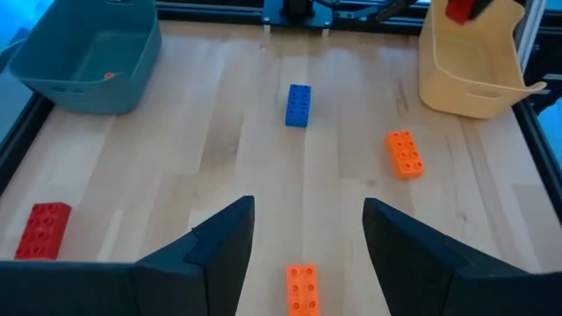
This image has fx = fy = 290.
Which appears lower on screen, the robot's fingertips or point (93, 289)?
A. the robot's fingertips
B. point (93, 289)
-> B. point (93, 289)
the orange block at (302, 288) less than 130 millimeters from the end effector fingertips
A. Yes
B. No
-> B. No
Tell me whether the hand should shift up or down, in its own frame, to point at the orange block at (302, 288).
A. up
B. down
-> B. down
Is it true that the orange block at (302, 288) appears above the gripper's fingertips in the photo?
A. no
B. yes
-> A. no
